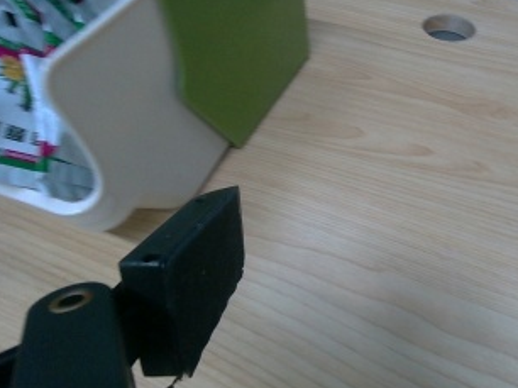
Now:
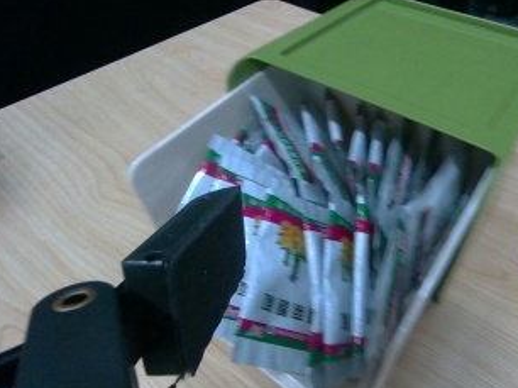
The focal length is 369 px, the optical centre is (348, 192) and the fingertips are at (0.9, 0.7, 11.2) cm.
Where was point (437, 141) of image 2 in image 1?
out of view
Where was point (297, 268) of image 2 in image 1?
[29, 99]
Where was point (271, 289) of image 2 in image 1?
out of view
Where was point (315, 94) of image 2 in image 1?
out of view
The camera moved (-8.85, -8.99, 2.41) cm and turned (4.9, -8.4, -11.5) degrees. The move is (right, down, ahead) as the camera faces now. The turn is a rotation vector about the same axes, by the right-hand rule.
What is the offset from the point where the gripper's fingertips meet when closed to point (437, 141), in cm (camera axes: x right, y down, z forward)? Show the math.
In image 1: out of view, so can't triangulate
Depth by eye ≈ 18.5 cm
Right of the camera = (x - centre x) · depth / focal length = (437 - 348) · 18.5 / 369 = 4.5 cm
Down from the camera = (y - centre y) · depth / focal length = (141 - 192) · 18.5 / 369 = -2.6 cm
From the fingertips = (right, down, depth) - fingertips = (4.5, -2.6, 18.5) - (0.9, 0.7, 11.2) = (3.6, -3.3, 7.3) cm
Is that point where the fingertips would close? no
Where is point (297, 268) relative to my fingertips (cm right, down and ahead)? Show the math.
In image 1: (29, 99)
Lens distortion: small
Corrected for the turn = (29, 99) rotated by (-4.9, 8.4, 11.5) degrees = (137, 90)
Disparity in y = 90 - 268 = -178 px
Pixels from centre = 90 - 192 = -102 px
Depth = (focal length · move down - pixels from centre · move ahead) / disparity = (369 · (-8.99) - (-102) · 2.41) / (-178) = (-3317.31 - (-245.82)) / (-178) = -3071.49 / (-178) = 17.3 cm
Right of the camera = (x - centre x) · depth / focal length = (297 - 348) · 17.3 / 369 = -2.4 cm
Down from the camera = (y - centre y) · depth / focal length = (268 - 192) · 17.3 / 369 = 3.6 cm
From the fingertips = (right, down, depth) - fingertips = (-2.4, 3.6, 17.3) - (0.9, 0.7, 11.2) = (-3.3, 2.9, 6.1) cm
Is that point where the fingertips would close? no
